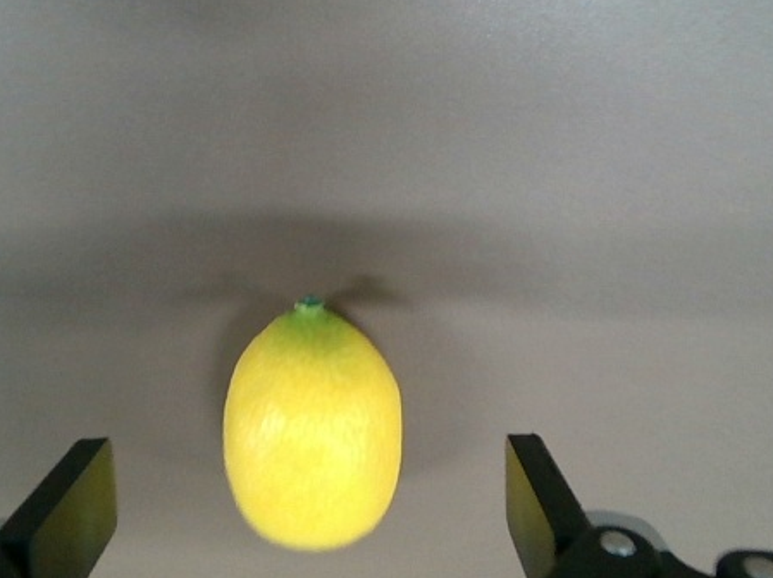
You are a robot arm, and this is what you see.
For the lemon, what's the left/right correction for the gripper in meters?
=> 0.003 meters to the left
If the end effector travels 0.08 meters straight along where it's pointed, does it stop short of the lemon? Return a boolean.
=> False
